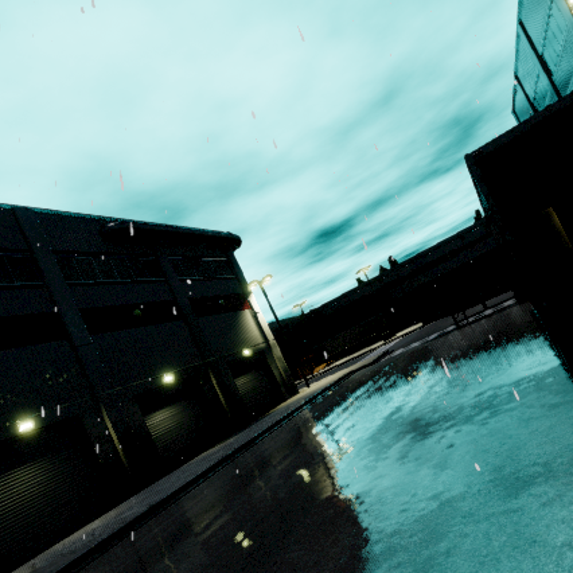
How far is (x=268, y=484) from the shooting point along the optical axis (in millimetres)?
10480

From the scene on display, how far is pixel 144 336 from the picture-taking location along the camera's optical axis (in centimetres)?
2509

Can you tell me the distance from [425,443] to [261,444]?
459 inches

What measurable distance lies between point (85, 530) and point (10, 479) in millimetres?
3483

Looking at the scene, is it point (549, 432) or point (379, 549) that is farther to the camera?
point (549, 432)

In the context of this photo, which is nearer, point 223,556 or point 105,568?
point 223,556

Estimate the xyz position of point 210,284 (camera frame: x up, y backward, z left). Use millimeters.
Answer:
(-75, -32665, 5428)

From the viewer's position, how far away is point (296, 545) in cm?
602

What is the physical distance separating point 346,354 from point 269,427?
46.2 metres

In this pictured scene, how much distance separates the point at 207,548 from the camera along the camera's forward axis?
26.0 ft

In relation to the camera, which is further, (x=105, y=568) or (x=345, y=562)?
(x=105, y=568)

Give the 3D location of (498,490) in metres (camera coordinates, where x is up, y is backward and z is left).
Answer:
(-2.44, -4.69, -2.53)

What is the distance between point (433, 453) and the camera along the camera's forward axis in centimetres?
693

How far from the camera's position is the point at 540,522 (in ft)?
12.2

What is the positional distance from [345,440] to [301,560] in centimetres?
591

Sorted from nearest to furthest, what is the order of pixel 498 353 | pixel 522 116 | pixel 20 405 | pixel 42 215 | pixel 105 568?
pixel 105 568 → pixel 498 353 → pixel 20 405 → pixel 42 215 → pixel 522 116

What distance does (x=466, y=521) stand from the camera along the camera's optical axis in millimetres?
4392

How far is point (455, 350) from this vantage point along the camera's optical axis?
58.7 feet

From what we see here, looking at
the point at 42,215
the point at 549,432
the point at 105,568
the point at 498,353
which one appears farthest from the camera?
the point at 42,215

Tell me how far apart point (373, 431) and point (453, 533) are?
6502mm

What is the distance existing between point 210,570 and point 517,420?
5568 millimetres

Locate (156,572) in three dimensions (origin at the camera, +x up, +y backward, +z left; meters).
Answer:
(-5.47, -8.00, 2.44)

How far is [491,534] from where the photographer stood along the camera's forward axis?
12.9 feet
